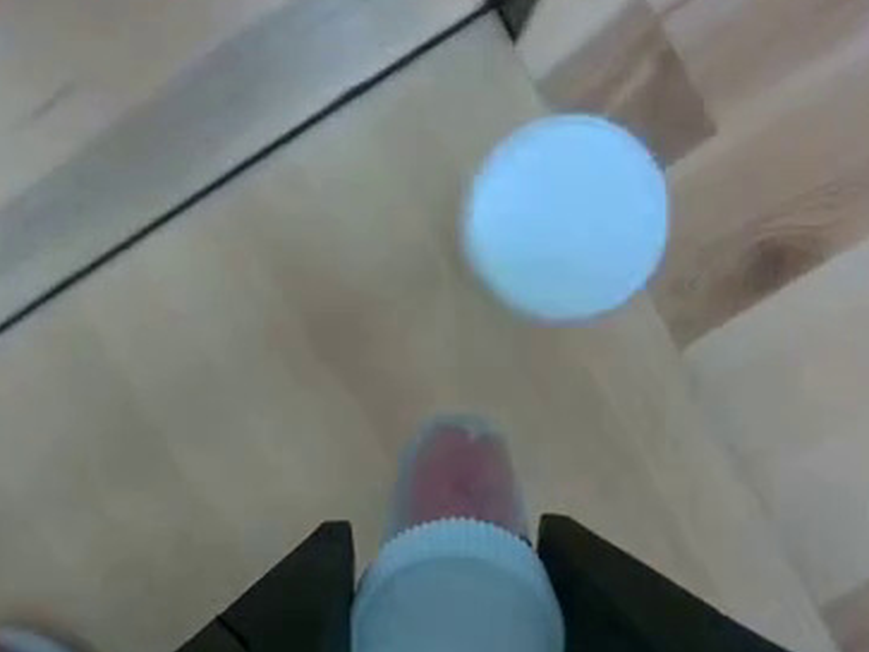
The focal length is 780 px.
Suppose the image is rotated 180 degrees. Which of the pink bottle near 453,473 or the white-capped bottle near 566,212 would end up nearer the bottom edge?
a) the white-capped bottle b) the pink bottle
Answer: a) the white-capped bottle
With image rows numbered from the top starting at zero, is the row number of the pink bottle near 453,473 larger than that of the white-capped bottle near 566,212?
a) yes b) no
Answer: a) yes
